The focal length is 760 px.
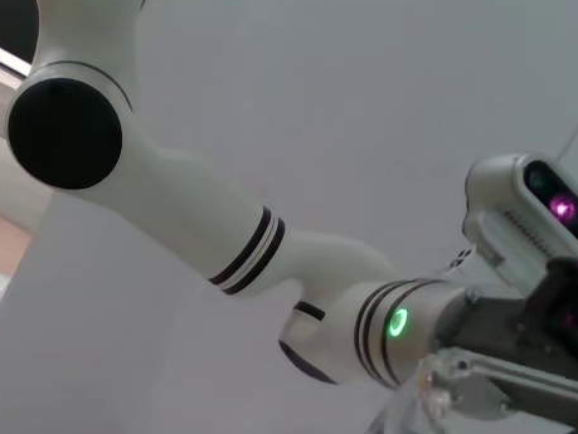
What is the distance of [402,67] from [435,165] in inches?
3.64

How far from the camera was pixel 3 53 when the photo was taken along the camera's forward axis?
3.505 m

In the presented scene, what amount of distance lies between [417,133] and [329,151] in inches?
3.15

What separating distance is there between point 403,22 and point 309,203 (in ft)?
0.592

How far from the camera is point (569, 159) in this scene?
0.694 m

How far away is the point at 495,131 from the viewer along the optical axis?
2.272ft

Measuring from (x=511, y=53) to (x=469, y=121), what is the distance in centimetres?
6.8

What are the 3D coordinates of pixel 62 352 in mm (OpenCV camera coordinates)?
(-217, 130, 720)

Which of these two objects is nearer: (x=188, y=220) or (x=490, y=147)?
(x=188, y=220)

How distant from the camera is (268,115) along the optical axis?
2.294 feet

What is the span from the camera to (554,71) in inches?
27.02

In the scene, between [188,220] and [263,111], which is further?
[263,111]

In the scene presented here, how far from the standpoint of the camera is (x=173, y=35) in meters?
0.695

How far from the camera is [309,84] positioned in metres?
0.696

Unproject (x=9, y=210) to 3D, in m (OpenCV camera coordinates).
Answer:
(-0.980, -0.022, 2.644)

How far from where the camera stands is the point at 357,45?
69.3 centimetres

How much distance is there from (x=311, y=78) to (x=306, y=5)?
6.4cm

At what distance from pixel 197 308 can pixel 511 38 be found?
372 mm

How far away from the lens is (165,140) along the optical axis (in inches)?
27.65

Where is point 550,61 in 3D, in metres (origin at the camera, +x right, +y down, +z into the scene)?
(0.227, -0.136, 0.686)
